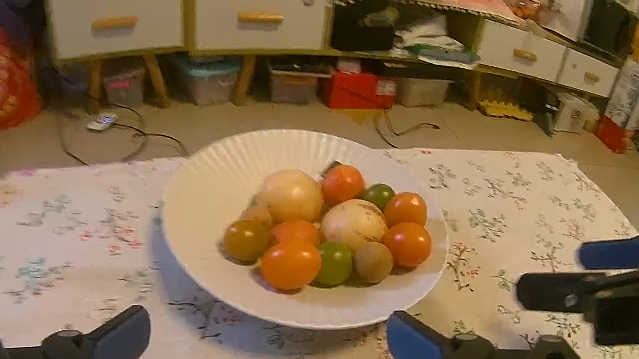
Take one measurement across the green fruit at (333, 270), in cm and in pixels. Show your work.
Real span: about 3.0 cm
Opposite edges: (331, 287), (338, 242)
Span in the image = sqrt((338 - 331)^2 + (287 - 242)^2) = 46 px
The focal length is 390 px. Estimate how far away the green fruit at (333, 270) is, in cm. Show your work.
Depth = focal length * real span / span in the image = 390 * 3.0 / 46 = 25.4 cm
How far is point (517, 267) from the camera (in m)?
0.294
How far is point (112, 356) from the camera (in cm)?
10.6
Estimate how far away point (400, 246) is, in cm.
24.7
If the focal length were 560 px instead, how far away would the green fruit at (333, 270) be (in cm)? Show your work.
Depth = focal length * real span / span in the image = 560 * 3.0 / 46 = 36.5 cm
